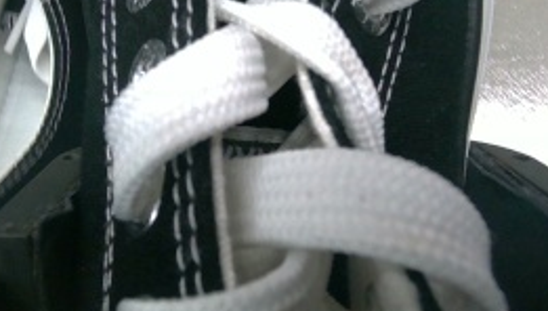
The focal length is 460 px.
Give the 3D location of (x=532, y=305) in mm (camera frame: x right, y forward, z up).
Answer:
(42, 77, -24)

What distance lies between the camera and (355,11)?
0.069 metres

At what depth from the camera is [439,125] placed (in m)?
0.077

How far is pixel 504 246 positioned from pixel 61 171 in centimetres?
7.9

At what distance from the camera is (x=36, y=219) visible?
0.212 feet

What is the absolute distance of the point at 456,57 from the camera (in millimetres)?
75

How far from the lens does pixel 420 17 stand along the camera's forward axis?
0.073m

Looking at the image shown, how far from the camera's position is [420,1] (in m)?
0.073

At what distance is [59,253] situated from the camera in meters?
0.067

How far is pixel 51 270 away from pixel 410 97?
0.061 meters

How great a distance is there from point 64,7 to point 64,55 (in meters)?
0.014

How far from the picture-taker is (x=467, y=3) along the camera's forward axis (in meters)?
0.073

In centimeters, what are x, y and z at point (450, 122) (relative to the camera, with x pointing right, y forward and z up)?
(2.9, 7.7, 0.5)

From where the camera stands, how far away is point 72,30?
0.402ft

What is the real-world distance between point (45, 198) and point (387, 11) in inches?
2.41

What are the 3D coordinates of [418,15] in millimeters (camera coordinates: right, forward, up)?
(23, 73, 22)
